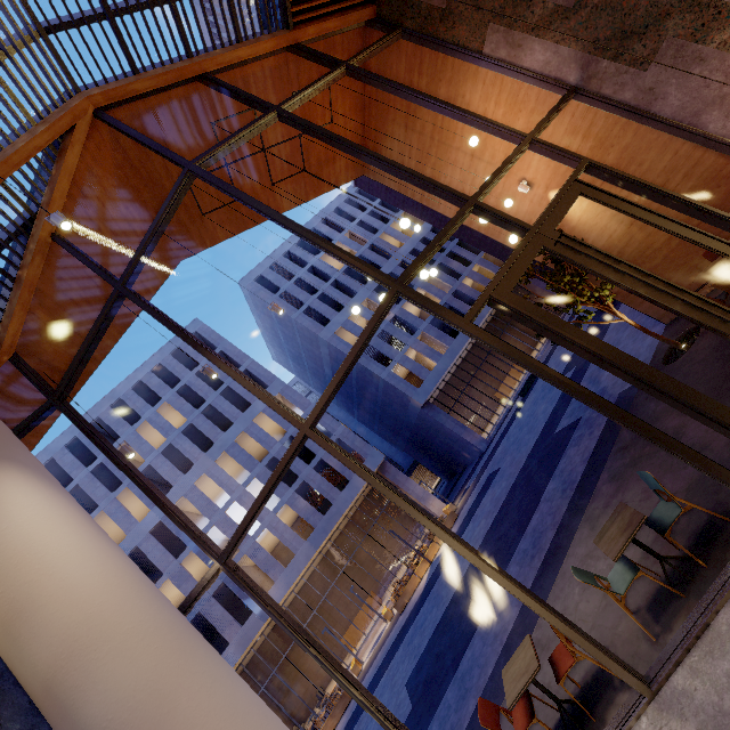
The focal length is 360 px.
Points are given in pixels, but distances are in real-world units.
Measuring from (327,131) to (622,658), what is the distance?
8.50 meters

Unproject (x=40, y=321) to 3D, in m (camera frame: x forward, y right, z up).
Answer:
(7.01, -6.23, 0.84)

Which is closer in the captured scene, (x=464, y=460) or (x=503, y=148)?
(x=503, y=148)

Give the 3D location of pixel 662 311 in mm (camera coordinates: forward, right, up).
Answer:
(9117, 7422, 1325)

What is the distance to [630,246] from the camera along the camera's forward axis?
846cm

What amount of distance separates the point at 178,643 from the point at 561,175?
10508 millimetres

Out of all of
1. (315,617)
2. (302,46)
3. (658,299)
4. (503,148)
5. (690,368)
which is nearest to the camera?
(658,299)

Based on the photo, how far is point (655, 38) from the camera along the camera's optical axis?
5.91m

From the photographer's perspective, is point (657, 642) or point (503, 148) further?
point (503, 148)

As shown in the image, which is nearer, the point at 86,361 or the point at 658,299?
the point at 658,299

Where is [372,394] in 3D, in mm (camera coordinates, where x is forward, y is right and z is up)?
(35062, 712, -2794)

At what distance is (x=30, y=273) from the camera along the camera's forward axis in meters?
6.31

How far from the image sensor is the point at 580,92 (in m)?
6.95

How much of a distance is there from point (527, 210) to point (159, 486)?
3089 cm

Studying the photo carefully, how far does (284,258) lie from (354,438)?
64.9 feet

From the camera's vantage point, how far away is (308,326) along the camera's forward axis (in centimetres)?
3291

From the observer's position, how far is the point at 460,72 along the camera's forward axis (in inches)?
315

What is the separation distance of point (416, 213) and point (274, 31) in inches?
632

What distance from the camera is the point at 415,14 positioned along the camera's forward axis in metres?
7.71

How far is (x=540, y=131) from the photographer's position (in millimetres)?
6402

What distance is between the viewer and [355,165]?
11.4 m

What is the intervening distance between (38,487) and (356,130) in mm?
10828

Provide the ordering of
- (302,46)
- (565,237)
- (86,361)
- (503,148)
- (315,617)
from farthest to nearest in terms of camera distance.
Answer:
(315,617) → (503,148) → (302,46) → (86,361) → (565,237)
